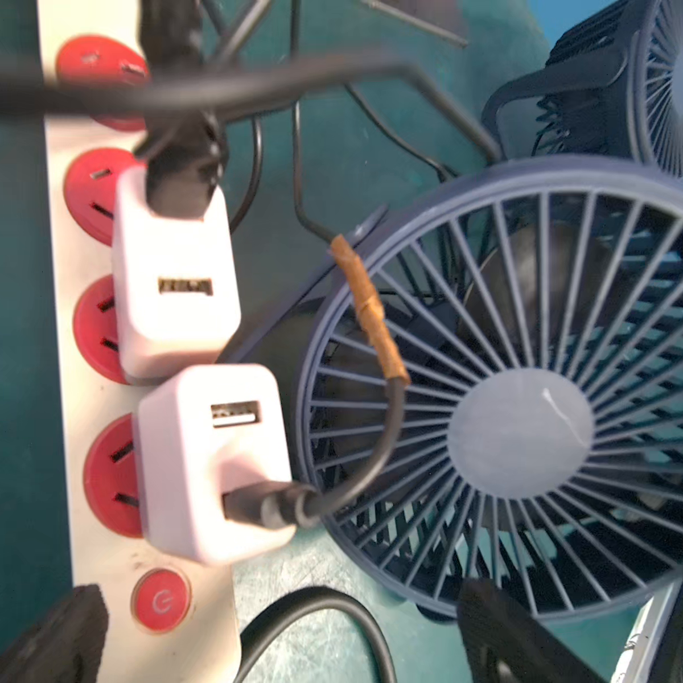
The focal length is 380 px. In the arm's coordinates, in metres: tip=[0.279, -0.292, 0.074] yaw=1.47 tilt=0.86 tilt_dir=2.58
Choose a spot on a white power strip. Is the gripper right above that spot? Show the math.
White power strip: at (193, 650)
Going straight down, the gripper lands at: (213, 534)
Gap right in the picture ≈ -0.012 m
Gap up in the picture ≈ -0.026 m
Picture right, in the arm's axes = (cos(yaw), sin(yaw)) = (cos(1.47), sin(1.47)) = (0.101, 0.995)
Picture up, in the arm's axes = (-sin(yaw), cos(yaw)) = (-0.995, 0.101)
Move = gap right · picture right + gap up · picture up = -0.012 · (0.101, 0.995) + (-0.026) · (-0.995, 0.101) = (0.025, -0.015) m
Target = tip + move = (0.279, -0.292) + (0.025, -0.015) = (0.304, -0.307) m
Length of the move = √(0.025² + (-0.015)²) = 0.029 m
Lined up (within 0.02 m)? 0.029 ≥ 0.02, so no
